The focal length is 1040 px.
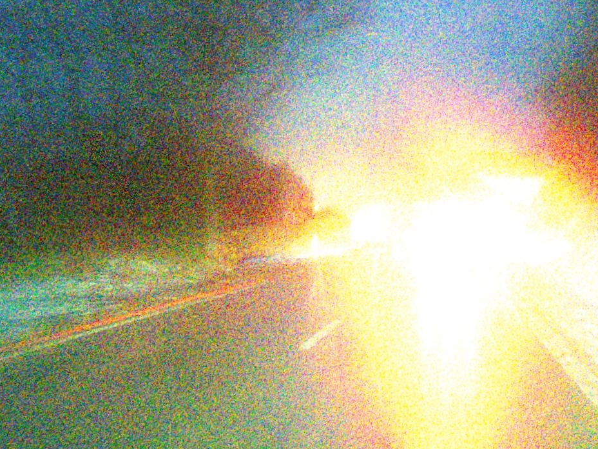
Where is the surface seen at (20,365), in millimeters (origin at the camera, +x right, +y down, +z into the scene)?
(-2842, 1383, 11172)

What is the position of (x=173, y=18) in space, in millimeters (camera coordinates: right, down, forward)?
(-3166, -4997, 27098)

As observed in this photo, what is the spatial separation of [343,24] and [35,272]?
1110cm

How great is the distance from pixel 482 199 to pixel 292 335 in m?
60.5

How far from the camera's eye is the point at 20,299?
743 inches

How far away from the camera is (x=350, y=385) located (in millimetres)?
9774

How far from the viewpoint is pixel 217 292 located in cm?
2275

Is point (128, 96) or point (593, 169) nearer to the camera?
point (128, 96)

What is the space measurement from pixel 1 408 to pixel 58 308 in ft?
27.0

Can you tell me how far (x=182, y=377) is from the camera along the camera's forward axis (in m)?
10.5

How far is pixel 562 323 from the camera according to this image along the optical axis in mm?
15005

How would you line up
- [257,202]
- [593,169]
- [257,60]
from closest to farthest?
[257,60]
[593,169]
[257,202]

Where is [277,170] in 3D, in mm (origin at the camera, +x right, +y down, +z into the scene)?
(-1582, -3869, 79778)

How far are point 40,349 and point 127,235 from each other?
2021cm

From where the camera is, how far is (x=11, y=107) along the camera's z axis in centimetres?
2244

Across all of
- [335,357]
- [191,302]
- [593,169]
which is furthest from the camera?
[593,169]

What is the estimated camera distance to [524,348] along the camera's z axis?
1251 cm

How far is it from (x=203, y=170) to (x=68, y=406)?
76.6ft

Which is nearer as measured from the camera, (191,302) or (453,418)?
(453,418)

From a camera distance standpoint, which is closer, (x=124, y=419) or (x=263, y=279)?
(x=124, y=419)

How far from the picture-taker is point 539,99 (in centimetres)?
4189

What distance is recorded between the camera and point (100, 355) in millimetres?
12137

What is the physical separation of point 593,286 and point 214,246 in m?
11.9
